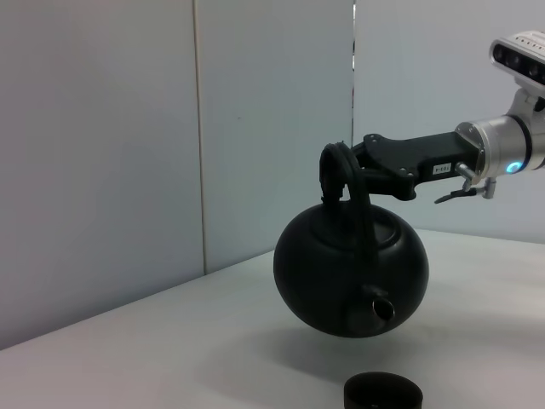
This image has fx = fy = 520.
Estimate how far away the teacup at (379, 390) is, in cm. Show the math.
Real size ~ 5.2 cm
Endpoints: (344, 390), (421, 390)
Apparent size = 421 - 344 = 77 px
Distance = focal length * real size / apparent size = 520 * 5.2 / 77 = 35.1 cm
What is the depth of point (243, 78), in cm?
73.0
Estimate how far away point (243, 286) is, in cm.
65.9
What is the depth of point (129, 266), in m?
0.612
